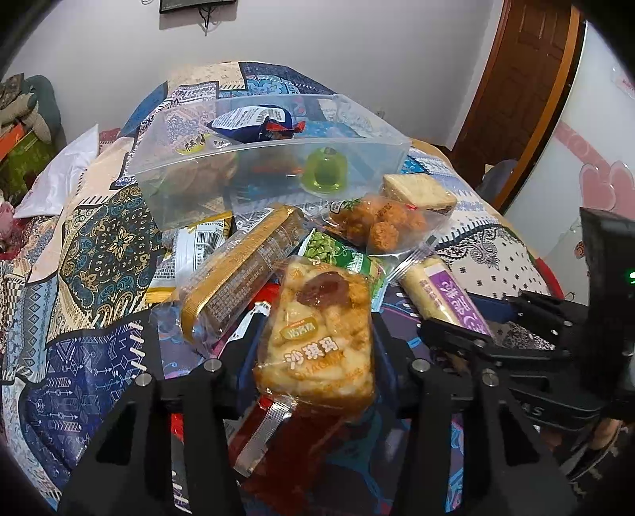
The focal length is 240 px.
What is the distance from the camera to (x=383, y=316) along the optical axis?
166 millimetres

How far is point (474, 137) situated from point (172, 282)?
7.436ft

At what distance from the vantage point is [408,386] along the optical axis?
2.70 inches

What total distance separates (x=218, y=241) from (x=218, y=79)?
1.593 ft

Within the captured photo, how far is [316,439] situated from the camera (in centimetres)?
10.1

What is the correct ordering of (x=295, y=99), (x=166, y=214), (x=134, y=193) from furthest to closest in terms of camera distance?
(x=295, y=99) → (x=134, y=193) → (x=166, y=214)

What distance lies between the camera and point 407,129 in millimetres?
1705

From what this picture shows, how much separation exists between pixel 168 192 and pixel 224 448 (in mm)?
183

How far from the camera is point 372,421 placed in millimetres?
117

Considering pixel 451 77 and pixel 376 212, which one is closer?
pixel 376 212

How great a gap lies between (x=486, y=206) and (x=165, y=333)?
44.2 centimetres

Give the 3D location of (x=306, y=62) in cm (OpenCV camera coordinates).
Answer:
(-6.5, -113.3, 109.3)

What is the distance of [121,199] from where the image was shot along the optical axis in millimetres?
212

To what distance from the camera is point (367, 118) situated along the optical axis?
0.847 ft

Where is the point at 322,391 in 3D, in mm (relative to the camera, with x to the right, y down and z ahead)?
(2, 51, 82)

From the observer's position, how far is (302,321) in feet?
0.338

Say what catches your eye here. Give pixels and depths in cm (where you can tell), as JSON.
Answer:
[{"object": "sachima pack", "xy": [322, 337], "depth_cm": 9.8}, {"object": "clear bin", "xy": [357, 147]}]

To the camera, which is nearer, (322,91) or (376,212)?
(376,212)
